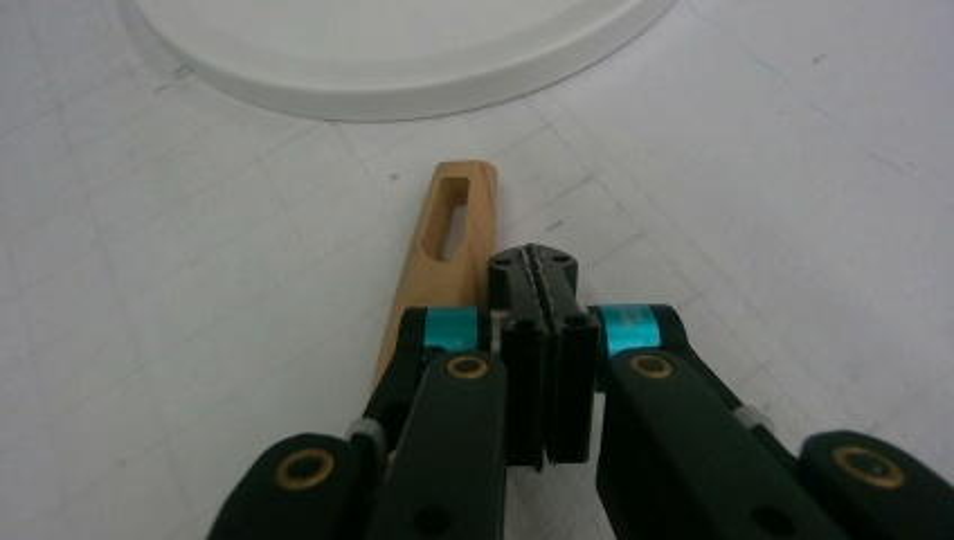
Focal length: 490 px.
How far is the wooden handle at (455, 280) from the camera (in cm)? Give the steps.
Real size: about 1.7 cm
Edge pixels: (403, 265), (487, 290)
Size in the image = sqrt((487 - 403)^2 + (290 - 265)^2) = 88 px
Distance = focal length * real size / size in the image = 490 * 1.7 / 88 = 9.5 cm
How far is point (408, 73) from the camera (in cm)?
12.8
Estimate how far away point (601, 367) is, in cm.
7.7
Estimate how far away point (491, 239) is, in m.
0.10
